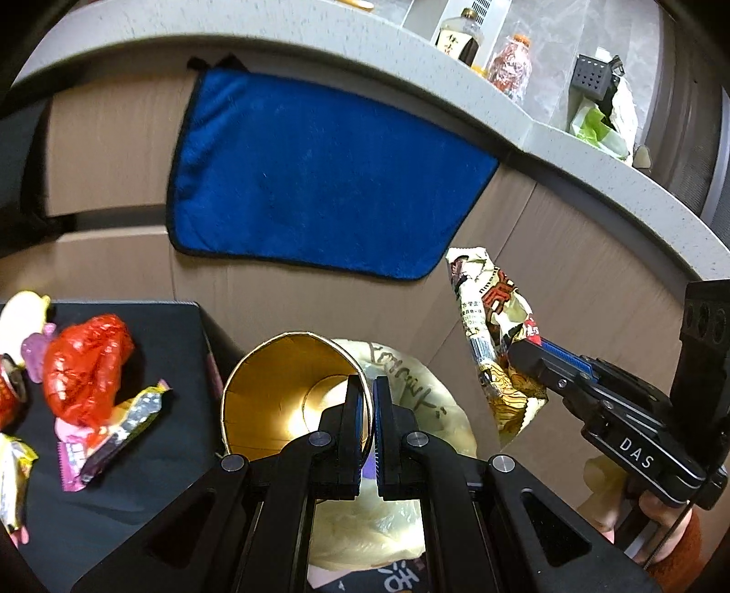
Is the gap between the camera and point (473, 314) smaller than 0.09 m? Answer yes or no.
no

Does point (570, 225) or point (173, 391) sit farther from the camera?
It's point (570, 225).

For this image, determine the depth of point (467, 101). No need to be exact.
Roughly 0.23 m from the viewpoint.

Range to point (261, 316)? No need to be exact.
It's about 0.34 m away.

how about point (331, 289), is it farther than 0.8 m from the camera
Answer yes or no.
no

